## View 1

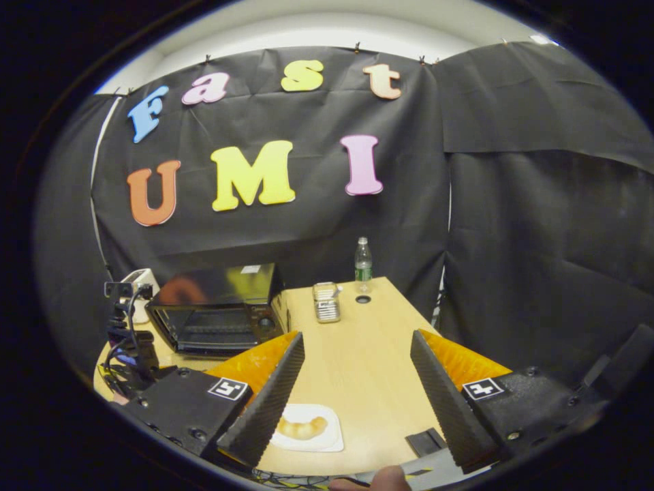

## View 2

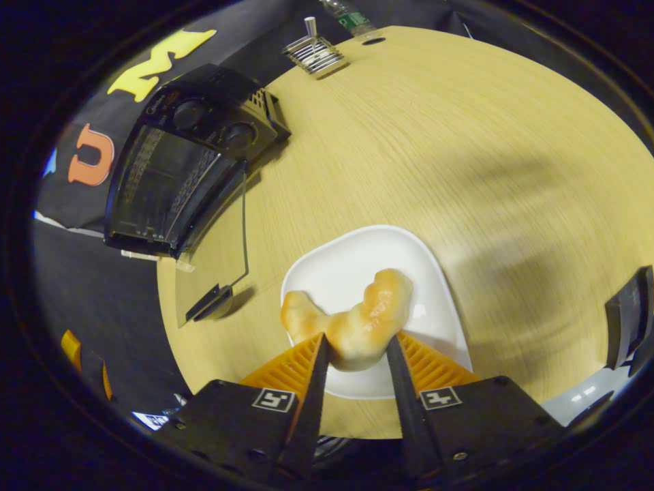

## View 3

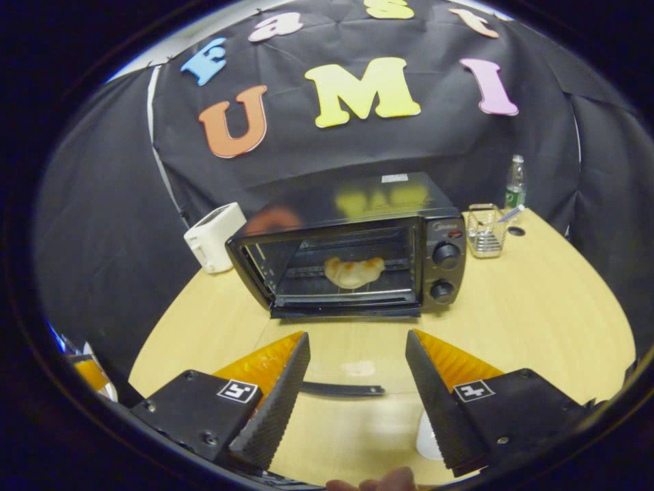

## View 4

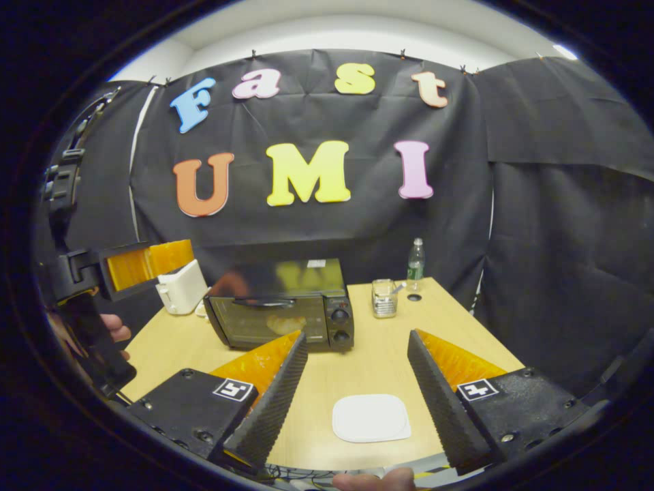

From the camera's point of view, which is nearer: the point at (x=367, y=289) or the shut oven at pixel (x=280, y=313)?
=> The shut oven at pixel (x=280, y=313)
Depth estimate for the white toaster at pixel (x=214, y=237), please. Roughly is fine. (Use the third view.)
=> 55cm
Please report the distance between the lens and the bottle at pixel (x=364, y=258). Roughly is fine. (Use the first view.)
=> 75cm
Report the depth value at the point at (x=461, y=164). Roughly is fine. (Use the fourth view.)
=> 88cm
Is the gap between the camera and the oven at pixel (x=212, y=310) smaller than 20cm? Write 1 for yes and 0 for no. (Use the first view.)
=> 0
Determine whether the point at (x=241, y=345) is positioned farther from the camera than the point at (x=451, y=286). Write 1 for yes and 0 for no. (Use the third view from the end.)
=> 1
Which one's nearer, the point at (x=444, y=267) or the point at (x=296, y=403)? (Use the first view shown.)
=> The point at (x=296, y=403)
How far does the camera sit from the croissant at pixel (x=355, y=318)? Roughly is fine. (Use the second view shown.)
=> 12cm
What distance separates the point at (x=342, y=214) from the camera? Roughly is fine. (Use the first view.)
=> 94cm
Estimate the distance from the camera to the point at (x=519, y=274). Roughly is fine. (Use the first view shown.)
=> 60cm
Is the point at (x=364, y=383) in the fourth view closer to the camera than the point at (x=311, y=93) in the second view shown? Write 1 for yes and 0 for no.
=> 0
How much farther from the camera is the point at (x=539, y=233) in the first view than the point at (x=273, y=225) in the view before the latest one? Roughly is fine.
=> 21cm
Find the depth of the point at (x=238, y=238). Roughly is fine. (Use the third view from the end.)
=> 26cm
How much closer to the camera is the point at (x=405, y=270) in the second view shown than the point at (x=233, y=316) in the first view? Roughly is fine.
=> 44cm
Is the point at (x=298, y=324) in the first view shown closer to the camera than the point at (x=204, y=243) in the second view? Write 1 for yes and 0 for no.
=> 0
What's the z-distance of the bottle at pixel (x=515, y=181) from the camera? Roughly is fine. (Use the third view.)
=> 40cm
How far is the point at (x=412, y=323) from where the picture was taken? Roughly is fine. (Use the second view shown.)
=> 12cm
